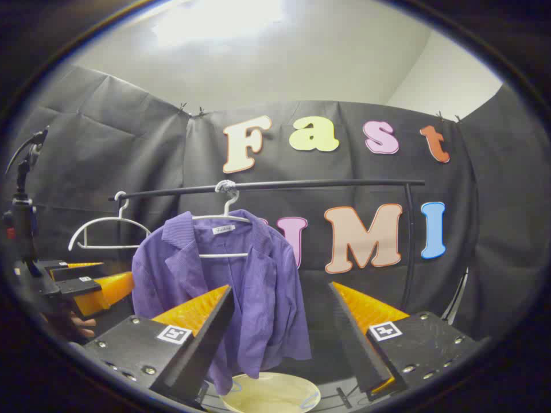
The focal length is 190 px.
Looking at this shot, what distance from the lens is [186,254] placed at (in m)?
0.295

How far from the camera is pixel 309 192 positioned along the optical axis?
75.5 centimetres

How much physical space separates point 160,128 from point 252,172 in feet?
1.883

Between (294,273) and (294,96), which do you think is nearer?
(294,273)

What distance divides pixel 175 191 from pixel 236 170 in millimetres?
441

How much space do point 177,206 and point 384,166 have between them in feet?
3.319

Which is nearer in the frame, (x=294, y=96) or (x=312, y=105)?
(x=312, y=105)

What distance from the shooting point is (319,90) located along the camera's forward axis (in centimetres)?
169.4

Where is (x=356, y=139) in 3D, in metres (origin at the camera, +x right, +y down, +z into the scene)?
(0.402, -0.387, 0.801)

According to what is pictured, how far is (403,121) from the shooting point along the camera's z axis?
787 millimetres

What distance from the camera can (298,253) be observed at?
0.735m

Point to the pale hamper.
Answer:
(269, 394)

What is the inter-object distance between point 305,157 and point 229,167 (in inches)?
14.19

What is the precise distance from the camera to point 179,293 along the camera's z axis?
29.6cm

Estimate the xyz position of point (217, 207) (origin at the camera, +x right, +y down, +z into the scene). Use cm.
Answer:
(-25.9, 0.4, 78.6)

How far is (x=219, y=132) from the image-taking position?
92.5 centimetres

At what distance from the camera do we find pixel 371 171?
748 millimetres

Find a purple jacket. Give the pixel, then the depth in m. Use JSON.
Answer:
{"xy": [256, 295], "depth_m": 0.358}

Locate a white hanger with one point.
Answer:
[221,218]

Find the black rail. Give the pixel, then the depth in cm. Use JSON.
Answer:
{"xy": [312, 184], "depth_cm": 40.9}
